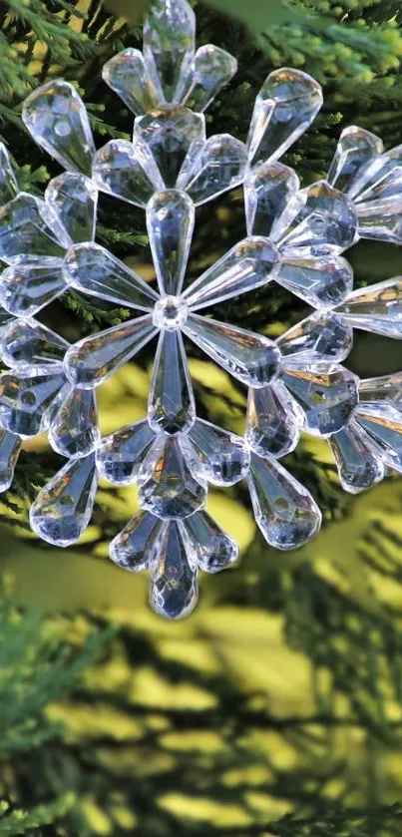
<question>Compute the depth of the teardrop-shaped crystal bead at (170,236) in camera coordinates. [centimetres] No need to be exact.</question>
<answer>roughly 25cm</answer>
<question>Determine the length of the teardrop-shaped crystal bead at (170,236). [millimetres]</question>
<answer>roughly 19mm</answer>
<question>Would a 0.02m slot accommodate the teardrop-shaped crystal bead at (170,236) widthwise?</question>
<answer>yes</answer>
